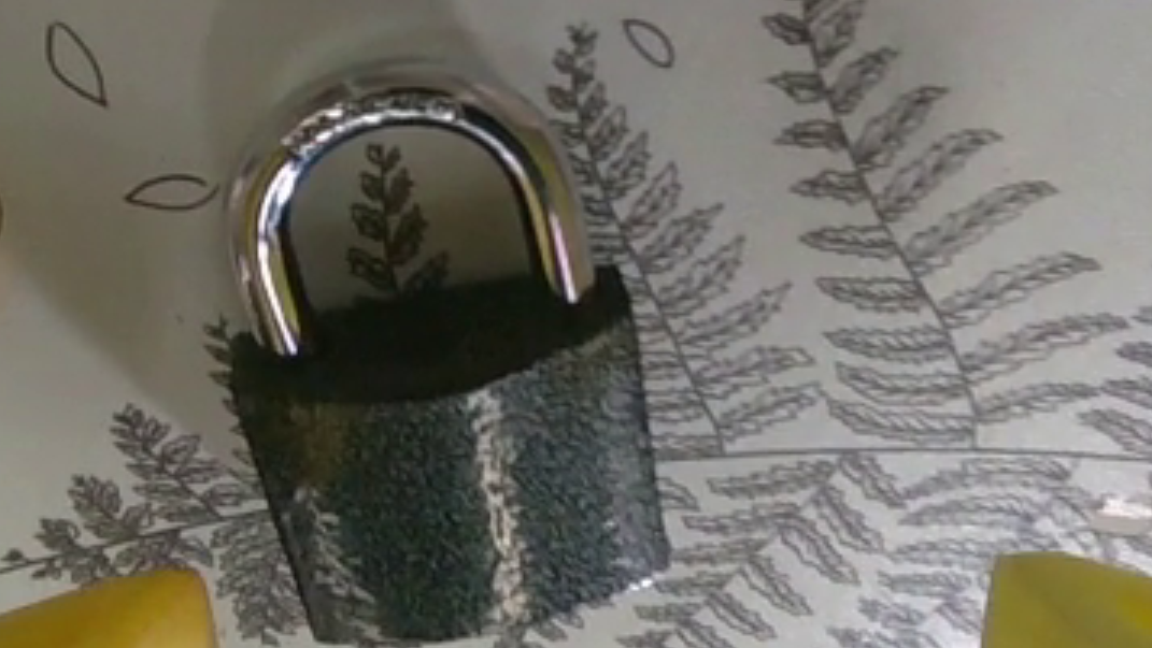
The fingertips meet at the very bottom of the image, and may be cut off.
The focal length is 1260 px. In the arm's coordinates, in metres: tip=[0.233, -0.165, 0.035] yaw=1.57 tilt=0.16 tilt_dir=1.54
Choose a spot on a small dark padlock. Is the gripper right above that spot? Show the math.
Small dark padlock: at (456, 472)
Going straight down, the gripper lands at: (585, 548)
Offset right in the image ≈ -0.009 m
Offset up in the image ≈ 0.009 m
Image right, in the arm's axes = (cos(yaw), sin(yaw)) = (cos(1.57), sin(1.57)) = (0.001, 1.000)
Image up, in the arm's axes = (-sin(yaw), cos(yaw)) = (-1.000, 0.001)
Move = offset right * image right + offset up * image up = -0.009 * (0.001, 1.000) + 0.009 * (-1.000, 0.001) = (-0.009, -0.009) m
Target = tip + move = (0.233, -0.165) + (-0.009, -0.009) = (0.224, -0.174) m
Length of the move = sqrt((-0.009)^2 + (-0.009)^2) = 0.013 m
Lined up (within 0.02 m)? 0.013 < 0.02, so yes
